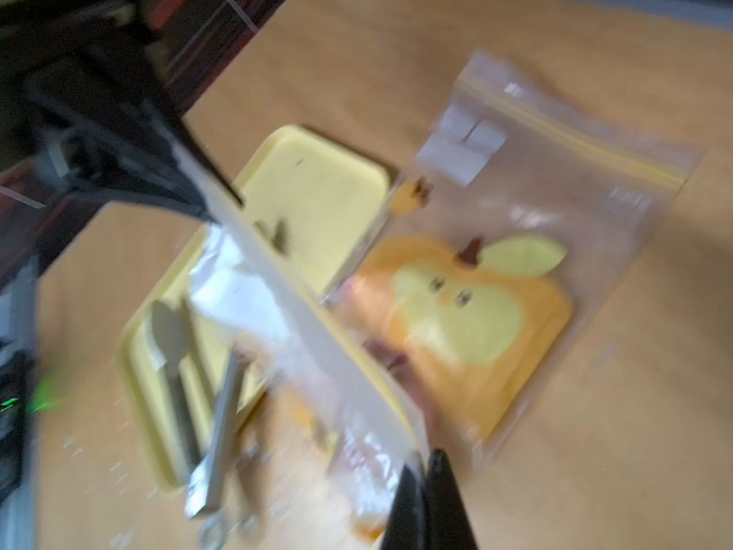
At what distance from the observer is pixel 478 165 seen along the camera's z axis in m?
0.27

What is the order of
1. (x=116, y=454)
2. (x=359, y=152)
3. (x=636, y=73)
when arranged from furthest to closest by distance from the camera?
(x=116, y=454), (x=359, y=152), (x=636, y=73)

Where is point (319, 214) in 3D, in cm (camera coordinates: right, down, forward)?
(-4.2, -5.6, 37.4)

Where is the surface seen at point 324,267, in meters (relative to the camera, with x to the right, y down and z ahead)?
(-0.034, -0.007, 0.343)

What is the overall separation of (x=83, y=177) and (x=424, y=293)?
0.571 ft

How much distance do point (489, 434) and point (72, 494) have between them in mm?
425

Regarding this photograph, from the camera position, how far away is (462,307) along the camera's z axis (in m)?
0.23

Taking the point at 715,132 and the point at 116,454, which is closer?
the point at 715,132

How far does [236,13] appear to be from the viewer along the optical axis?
0.65m

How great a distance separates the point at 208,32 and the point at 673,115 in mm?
687

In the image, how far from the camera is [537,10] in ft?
1.04

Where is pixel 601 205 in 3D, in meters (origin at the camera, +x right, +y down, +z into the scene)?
(0.153, -0.042, 0.223)

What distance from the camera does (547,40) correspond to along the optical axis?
0.30 metres

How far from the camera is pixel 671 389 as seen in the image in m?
0.17

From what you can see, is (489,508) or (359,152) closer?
(489,508)

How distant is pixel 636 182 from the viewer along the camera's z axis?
0.709 feet

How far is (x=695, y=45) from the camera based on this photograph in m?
0.23

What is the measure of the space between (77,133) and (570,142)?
0.901ft

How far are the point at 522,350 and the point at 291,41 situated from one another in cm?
53.1

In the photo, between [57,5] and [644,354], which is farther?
[644,354]

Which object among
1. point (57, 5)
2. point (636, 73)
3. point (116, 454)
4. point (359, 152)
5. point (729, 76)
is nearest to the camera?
point (57, 5)

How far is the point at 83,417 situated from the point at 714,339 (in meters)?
0.57

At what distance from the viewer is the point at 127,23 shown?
17.1 cm
